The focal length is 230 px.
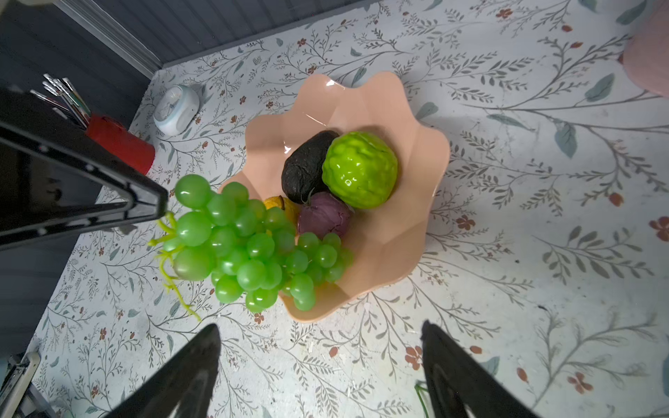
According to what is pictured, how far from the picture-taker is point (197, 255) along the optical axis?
14.3cm

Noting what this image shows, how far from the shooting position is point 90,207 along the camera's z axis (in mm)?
118

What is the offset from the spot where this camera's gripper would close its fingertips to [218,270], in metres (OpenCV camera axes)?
(-0.070, -0.008, 0.067)

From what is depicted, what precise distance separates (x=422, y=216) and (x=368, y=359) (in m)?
0.139

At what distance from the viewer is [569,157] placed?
0.210 meters

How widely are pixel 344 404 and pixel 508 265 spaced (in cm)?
19.2

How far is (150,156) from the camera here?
1.664 ft

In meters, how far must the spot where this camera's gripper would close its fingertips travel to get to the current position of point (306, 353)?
0.187

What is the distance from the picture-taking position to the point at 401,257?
188 millimetres

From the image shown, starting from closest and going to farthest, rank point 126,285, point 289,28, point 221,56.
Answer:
point 126,285 < point 289,28 < point 221,56

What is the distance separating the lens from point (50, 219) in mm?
108

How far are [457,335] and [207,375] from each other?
0.205 metres

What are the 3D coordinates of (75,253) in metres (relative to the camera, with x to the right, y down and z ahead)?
(-0.557, 0.104, 0.527)

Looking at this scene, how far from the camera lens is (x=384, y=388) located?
0.213m

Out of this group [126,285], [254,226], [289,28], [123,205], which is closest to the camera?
[123,205]

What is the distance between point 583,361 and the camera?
169 mm

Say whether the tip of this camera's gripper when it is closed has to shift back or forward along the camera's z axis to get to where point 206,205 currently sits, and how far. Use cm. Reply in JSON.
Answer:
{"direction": "forward", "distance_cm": 4.9}

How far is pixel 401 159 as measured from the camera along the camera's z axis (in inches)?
9.70

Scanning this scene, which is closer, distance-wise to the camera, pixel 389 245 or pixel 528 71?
pixel 389 245

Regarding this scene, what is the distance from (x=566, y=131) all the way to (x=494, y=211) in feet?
0.310

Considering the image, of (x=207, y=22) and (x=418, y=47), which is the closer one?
(x=418, y=47)

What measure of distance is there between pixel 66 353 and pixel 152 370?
249 millimetres

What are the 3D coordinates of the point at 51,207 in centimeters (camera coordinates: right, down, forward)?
(-14.3, 0.2, 12.3)

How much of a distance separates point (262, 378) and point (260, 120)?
288 millimetres

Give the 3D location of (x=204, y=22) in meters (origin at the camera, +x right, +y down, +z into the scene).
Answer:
(-0.271, -0.390, 0.535)

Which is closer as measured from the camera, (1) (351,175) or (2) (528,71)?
(1) (351,175)

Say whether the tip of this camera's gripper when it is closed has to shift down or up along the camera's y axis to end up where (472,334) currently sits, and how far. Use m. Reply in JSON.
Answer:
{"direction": "down", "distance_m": 0.054}
